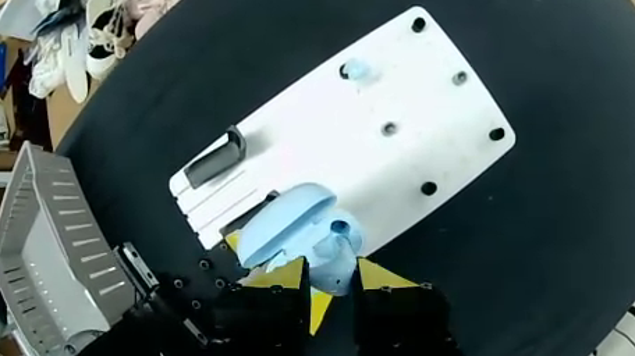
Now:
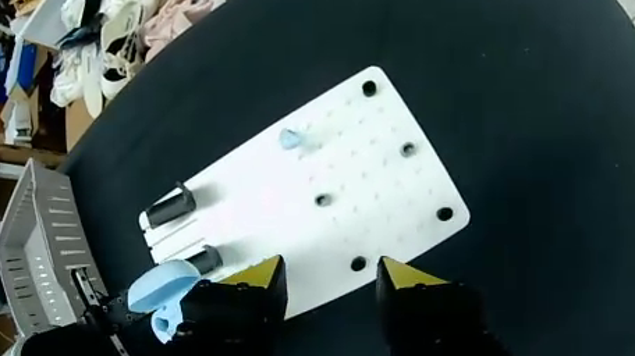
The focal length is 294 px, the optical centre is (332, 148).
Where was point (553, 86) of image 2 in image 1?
[563, 28]
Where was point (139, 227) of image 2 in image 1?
[171, 194]
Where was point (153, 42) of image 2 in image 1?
[146, 10]
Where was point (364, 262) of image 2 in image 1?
[434, 185]
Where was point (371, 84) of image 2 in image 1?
[420, 20]
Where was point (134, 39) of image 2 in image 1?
[121, 12]
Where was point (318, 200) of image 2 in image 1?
[385, 129]
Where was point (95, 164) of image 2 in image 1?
[101, 139]
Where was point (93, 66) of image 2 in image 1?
[76, 47]
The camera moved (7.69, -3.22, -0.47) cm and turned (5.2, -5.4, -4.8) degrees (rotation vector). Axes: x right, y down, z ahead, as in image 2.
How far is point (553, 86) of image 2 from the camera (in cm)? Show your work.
In image 1: (563, 28)
Lens distortion: too large to triangulate
Depth ≈ 23.0 cm
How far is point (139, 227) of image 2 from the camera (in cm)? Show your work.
In image 1: (171, 194)
Lens distortion: too large to triangulate
Depth ≈ 28.0 cm
